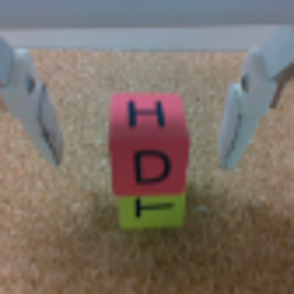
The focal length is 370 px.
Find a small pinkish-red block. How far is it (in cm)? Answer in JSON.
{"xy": [148, 141], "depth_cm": 15.4}
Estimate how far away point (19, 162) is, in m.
0.25
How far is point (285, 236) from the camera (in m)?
0.20
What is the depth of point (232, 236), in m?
0.20
